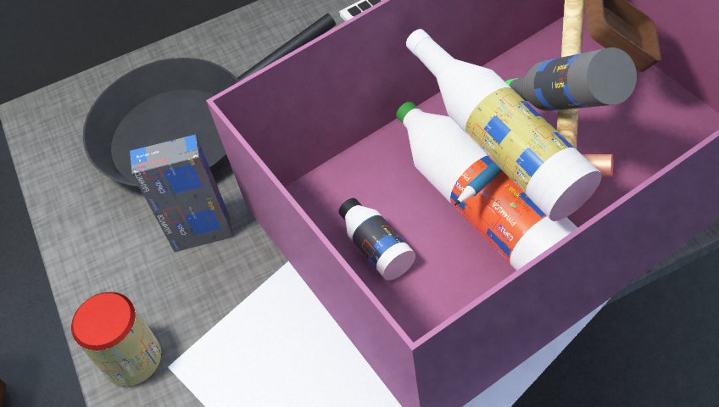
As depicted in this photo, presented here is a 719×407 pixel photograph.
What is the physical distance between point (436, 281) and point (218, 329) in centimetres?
27.9

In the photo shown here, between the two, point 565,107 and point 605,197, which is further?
point 605,197

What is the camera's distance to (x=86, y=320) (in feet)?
3.220

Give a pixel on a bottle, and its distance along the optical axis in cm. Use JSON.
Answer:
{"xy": [491, 205], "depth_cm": 104.3}

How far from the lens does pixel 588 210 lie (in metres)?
1.117

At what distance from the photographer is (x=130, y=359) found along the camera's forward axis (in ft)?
3.284

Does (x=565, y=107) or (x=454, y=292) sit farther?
(x=454, y=292)

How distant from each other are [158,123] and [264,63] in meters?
0.183

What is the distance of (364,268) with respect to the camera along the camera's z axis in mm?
1105

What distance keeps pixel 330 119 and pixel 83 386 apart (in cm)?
45.9

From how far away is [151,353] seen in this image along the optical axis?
1032mm

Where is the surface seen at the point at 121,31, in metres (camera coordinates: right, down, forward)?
(-0.372, -0.268, 1.352)

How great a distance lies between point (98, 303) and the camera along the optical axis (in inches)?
39.06

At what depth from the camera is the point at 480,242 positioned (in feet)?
3.632

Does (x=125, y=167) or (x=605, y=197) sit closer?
(x=605, y=197)

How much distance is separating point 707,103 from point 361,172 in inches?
19.14

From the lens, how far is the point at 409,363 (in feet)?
2.745

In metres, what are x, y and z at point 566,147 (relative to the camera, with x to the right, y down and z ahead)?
(0.231, -0.062, 0.963)

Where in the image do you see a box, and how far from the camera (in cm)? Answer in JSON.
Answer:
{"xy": [181, 192], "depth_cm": 106.0}
